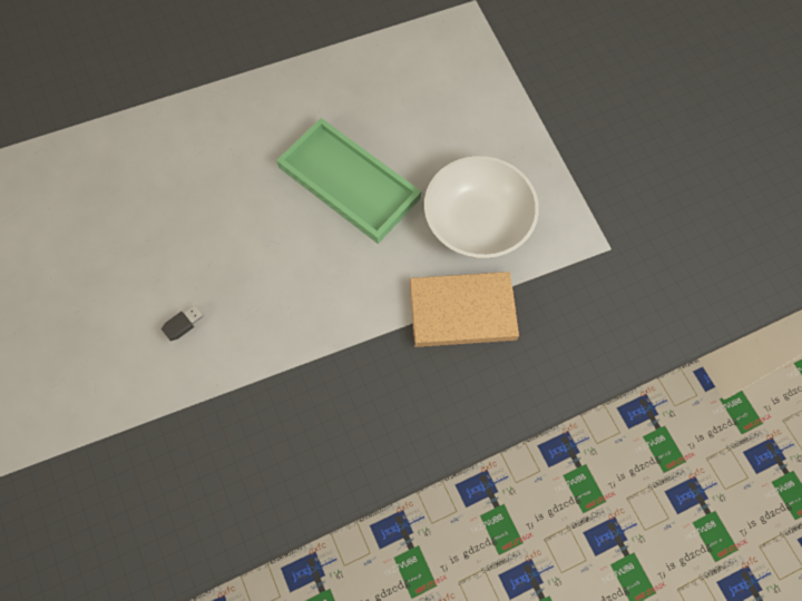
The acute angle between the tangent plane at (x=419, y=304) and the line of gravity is 89°.
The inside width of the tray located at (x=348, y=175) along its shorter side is 2 in.
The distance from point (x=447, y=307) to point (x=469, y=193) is 5 in.
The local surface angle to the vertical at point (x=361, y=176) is 90°.
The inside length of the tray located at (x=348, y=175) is 5 in.
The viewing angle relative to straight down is 21°.
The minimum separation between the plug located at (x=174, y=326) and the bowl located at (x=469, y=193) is 8 in.
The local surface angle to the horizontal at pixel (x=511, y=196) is 45°.
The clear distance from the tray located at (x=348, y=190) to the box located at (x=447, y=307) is 2 in.
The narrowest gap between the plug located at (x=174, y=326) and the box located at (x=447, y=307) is 7 in.
